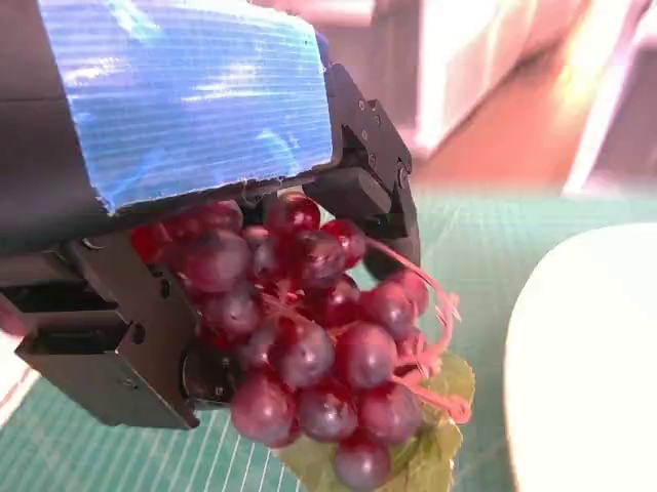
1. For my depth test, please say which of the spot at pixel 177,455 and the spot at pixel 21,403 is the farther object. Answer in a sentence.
The spot at pixel 21,403 is more distant.
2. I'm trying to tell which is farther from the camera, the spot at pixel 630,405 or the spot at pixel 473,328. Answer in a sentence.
That would be the spot at pixel 473,328.
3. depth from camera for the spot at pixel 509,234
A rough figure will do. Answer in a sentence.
I'd say 320 millimeters.
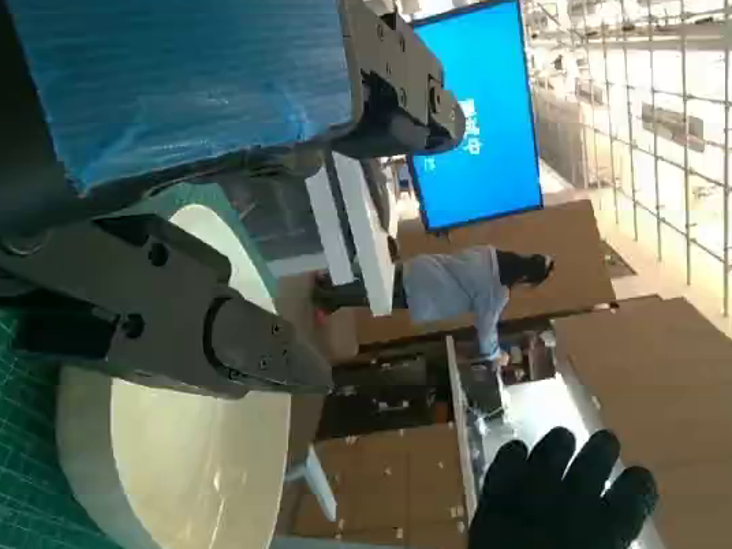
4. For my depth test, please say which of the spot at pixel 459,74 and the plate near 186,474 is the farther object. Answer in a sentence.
The spot at pixel 459,74 is more distant.
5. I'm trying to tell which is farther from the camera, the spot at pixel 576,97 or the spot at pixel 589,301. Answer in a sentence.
That would be the spot at pixel 576,97.
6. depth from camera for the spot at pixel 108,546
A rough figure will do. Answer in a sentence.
I'd say 297 millimeters.
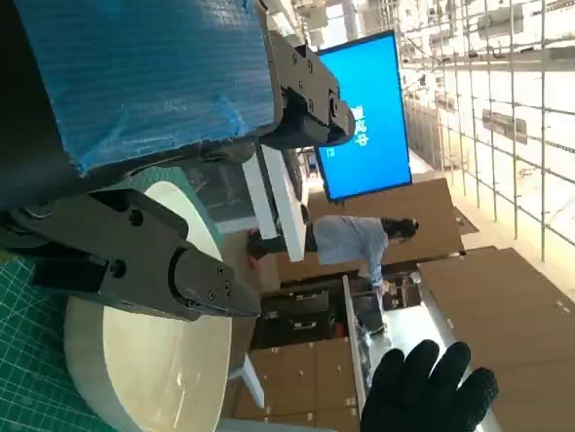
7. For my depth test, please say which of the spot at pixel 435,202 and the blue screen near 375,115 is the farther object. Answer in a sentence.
The spot at pixel 435,202 is more distant.
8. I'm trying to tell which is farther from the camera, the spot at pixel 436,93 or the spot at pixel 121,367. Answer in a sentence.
That would be the spot at pixel 436,93.
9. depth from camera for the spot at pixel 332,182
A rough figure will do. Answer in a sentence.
I'd say 1655 millimeters.
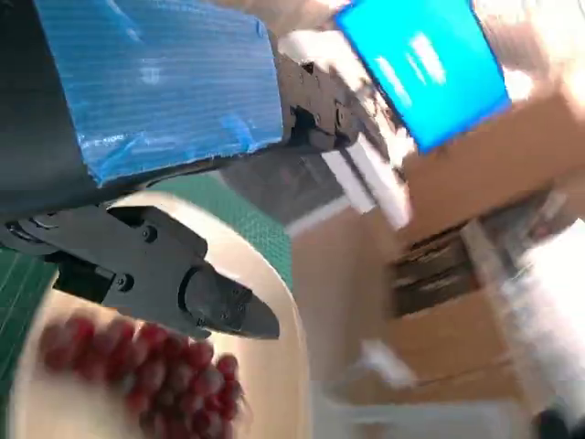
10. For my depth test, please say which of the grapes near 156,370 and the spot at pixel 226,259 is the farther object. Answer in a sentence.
The spot at pixel 226,259 is more distant.
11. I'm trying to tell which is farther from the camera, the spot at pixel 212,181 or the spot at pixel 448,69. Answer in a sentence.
That would be the spot at pixel 448,69.
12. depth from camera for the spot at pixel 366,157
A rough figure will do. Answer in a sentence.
I'd say 1266 millimeters.
